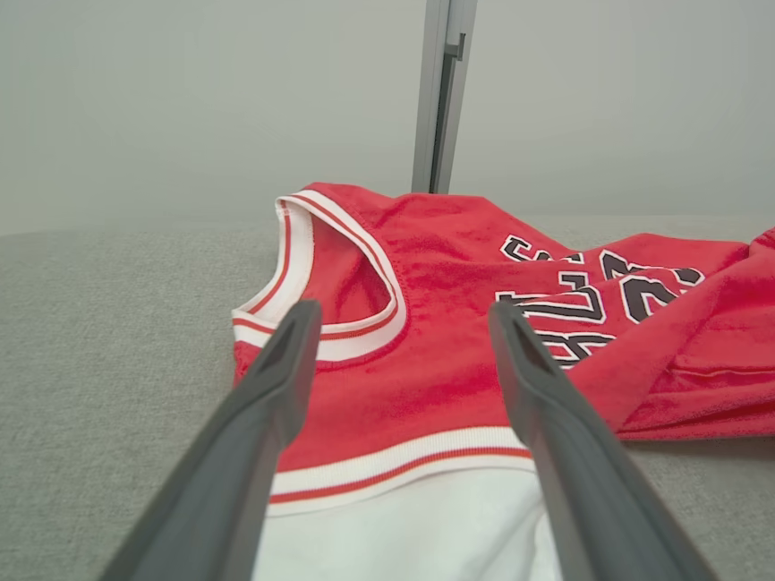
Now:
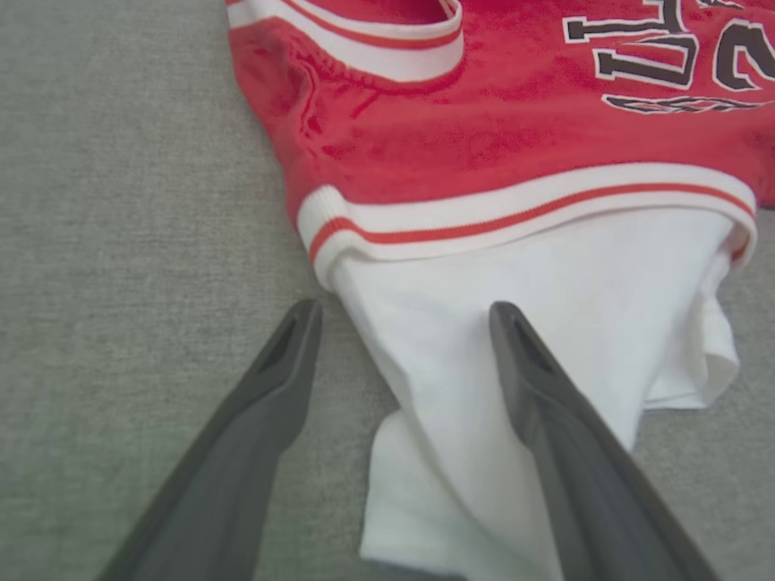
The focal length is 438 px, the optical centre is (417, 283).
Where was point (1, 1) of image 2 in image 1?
[150, 320]
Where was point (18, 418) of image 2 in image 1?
out of view
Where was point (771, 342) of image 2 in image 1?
[731, 536]
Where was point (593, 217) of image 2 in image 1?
hidden
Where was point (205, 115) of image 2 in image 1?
hidden
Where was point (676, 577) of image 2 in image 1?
on the gripper
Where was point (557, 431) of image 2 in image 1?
on the gripper
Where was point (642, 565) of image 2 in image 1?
on the gripper
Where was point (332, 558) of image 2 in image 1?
out of view
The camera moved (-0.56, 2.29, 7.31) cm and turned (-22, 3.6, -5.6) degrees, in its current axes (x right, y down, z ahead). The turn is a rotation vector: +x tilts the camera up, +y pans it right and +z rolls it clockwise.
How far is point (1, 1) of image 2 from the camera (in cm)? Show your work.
Same point in image 1: (150, 320)
Lens distortion: too large to triangulate
Depth: about 16.7 cm
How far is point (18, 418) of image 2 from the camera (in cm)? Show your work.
Same point in image 1: out of view, so can't triangulate
Depth: about 9.2 cm
